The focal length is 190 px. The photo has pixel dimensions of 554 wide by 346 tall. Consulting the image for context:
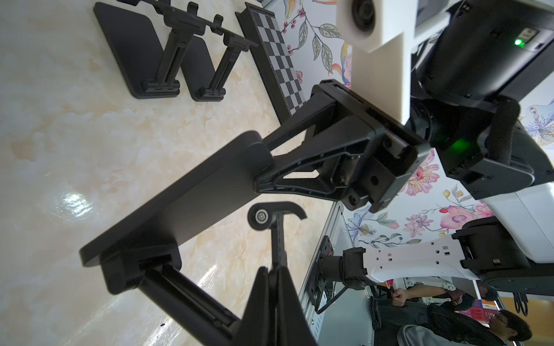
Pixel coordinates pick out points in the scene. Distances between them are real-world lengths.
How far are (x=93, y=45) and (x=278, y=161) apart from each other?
28.5 centimetres

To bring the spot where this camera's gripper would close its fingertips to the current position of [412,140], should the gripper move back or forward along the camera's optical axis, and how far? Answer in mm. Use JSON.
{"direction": "forward", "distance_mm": 31}

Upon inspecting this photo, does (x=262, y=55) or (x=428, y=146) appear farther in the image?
(x=262, y=55)

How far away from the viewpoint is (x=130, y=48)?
26.4cm

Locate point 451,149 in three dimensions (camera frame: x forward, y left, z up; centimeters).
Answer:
(17.6, -16.1, 1.6)

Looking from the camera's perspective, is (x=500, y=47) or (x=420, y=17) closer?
(x=420, y=17)

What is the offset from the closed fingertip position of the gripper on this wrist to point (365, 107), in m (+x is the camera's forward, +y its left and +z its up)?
(0.046, -0.066, 0.092)

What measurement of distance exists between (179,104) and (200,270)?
244mm

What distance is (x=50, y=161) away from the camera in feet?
0.62

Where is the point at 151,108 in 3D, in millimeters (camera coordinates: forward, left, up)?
(276, 176, 81)

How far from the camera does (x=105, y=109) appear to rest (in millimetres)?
232

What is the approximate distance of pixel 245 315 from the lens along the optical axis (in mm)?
66

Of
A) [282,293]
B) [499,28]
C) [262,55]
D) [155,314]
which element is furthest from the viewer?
[262,55]

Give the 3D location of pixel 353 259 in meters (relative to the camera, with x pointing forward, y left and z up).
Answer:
(0.485, -0.197, -0.213)

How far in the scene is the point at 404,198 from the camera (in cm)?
70.8

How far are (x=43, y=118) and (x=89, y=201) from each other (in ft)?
0.28

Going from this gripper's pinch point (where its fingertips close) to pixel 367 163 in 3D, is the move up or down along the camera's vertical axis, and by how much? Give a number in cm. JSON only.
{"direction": "up", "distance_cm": 5.4}

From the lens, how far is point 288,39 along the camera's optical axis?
68.3cm

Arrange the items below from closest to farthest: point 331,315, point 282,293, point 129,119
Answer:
point 282,293 < point 129,119 < point 331,315

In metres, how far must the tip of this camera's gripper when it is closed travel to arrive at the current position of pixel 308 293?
0.48

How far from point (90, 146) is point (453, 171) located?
1.213ft

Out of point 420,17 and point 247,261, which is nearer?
point 420,17

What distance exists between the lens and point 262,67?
526 mm

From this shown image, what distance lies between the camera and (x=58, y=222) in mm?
184

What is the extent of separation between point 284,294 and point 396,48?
0.412 feet

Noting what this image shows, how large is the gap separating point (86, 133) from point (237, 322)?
24.5 centimetres

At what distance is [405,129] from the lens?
131 mm
